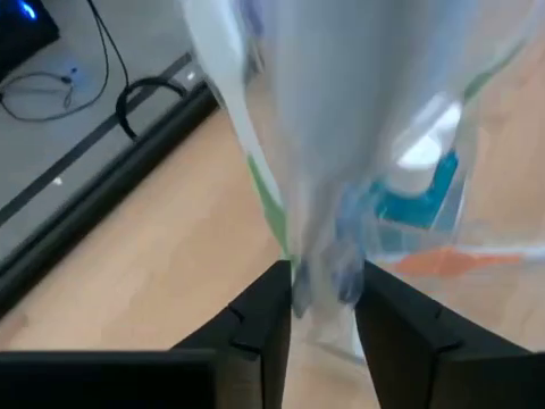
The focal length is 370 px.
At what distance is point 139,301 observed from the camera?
233 millimetres

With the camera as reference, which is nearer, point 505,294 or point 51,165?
point 505,294

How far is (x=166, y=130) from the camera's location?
0.286 metres

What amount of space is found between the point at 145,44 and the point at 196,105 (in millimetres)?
1806

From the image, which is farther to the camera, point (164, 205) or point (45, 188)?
point (45, 188)

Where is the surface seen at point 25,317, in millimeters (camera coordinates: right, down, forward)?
(-158, 72, 238)

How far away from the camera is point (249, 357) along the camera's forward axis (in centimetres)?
5.4

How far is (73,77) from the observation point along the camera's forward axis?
1.802 meters

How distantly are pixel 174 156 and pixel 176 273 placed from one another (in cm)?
10.0

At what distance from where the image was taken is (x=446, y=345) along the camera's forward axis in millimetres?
58

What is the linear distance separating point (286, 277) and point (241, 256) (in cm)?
15.0

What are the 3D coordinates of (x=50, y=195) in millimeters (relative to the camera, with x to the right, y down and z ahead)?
(-849, -32, 1429)

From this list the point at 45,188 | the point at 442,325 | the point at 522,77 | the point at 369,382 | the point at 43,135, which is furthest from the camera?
the point at 43,135

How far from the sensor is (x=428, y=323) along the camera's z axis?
6.6 centimetres

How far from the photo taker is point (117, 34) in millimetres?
1939

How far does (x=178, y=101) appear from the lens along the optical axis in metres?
0.297
